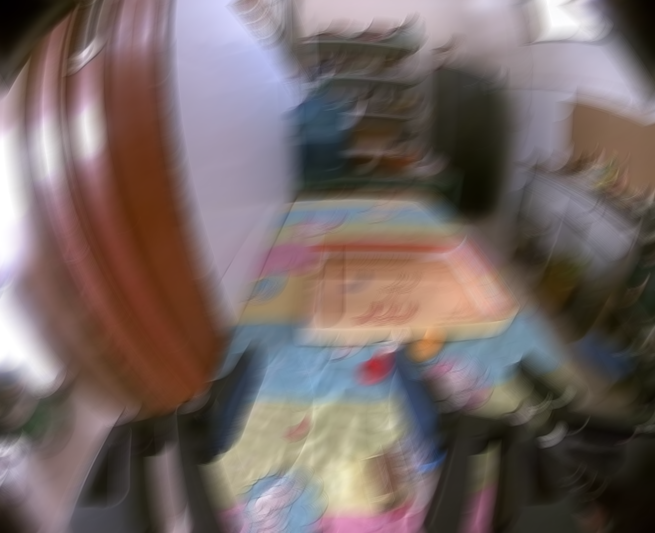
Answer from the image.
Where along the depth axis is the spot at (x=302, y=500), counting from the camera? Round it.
The camera sees the spot at (x=302, y=500) at a depth of 16 cm.
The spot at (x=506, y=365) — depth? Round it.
The camera depth at the spot at (x=506, y=365) is 26 cm.
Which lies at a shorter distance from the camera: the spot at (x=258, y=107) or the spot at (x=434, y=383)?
Of the spot at (x=258, y=107) and the spot at (x=434, y=383), nearest the camera position is the spot at (x=434, y=383).
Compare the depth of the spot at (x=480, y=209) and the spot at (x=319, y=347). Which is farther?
Depth comparison of the spot at (x=480, y=209) and the spot at (x=319, y=347): the farther is the spot at (x=480, y=209).
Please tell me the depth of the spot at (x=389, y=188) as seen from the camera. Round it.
The spot at (x=389, y=188) appears at a camera distance of 180 cm.
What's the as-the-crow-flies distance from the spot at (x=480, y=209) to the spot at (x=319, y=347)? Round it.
The vector from the spot at (x=480, y=209) to the spot at (x=319, y=347) has a length of 248 cm.
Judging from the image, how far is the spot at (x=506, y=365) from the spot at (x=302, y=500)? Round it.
The estimated distance from the spot at (x=302, y=500) to the spot at (x=506, y=365) is 30 cm.
